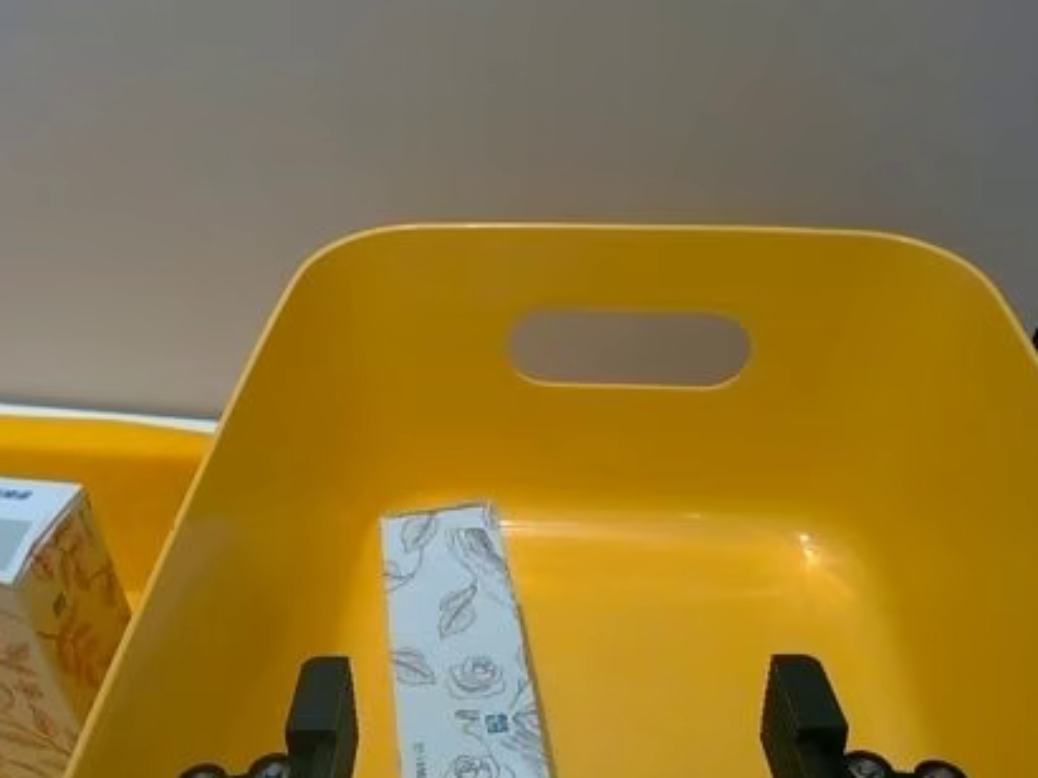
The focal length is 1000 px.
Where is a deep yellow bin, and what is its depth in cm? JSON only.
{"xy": [953, 516], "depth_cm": 29.1}
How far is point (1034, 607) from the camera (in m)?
0.245
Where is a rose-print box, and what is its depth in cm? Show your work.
Position in the image: (460, 690)
Edges: (394, 709), (534, 697)
Span in the image = sqrt((534 - 394)**2 + (709 - 697)**2) = 141 px
Actual span ~ 3.4 cm
Distance = focal length * actual span / span in the image = 1000 * 3.4 / 141 = 24.1 cm
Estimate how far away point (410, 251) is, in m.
0.311
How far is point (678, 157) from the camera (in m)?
0.318
